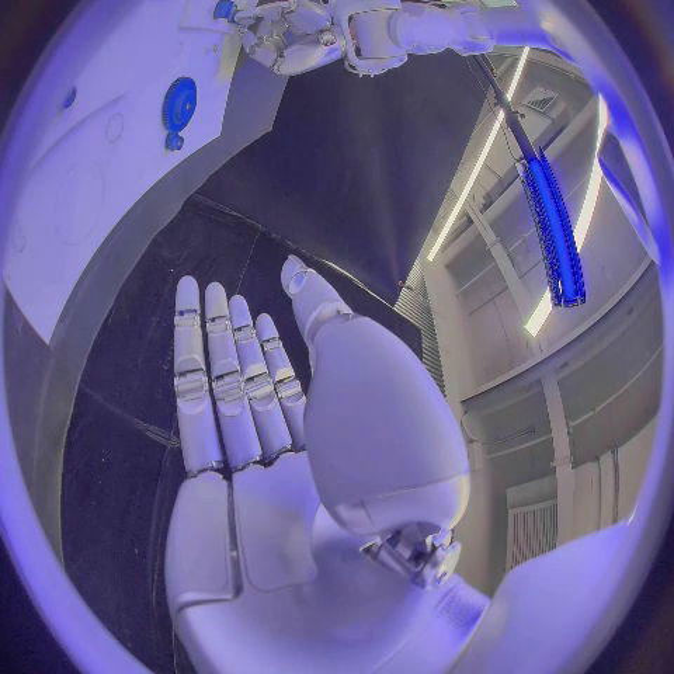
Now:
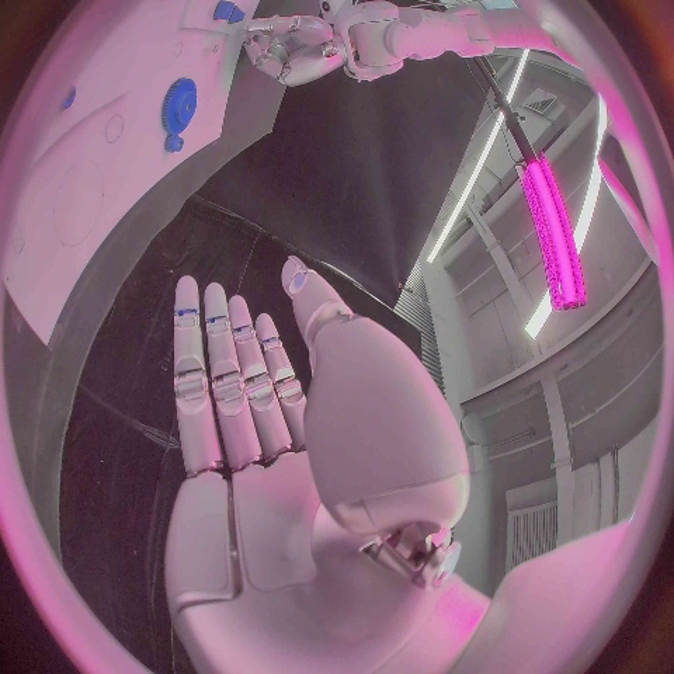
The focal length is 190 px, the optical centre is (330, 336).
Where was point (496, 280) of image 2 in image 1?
[496, 277]
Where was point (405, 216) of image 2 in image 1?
[405, 214]
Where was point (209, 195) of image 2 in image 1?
[209, 194]
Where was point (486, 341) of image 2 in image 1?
[486, 339]
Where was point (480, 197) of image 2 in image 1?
[481, 195]
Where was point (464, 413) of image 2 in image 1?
[464, 411]
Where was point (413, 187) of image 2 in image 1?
[413, 185]
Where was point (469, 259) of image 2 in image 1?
[469, 257]
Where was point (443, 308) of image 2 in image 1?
[443, 306]
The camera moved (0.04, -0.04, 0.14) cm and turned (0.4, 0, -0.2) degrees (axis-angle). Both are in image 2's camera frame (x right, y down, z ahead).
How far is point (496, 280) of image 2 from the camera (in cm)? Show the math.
In image 1: (496, 277)
Lens distortion: too large to triangulate
Estimated depth: about 200.8 cm
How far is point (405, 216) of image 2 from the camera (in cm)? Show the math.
In image 1: (405, 214)
Lens distortion: too large to triangulate
Estimated depth: about 106.6 cm
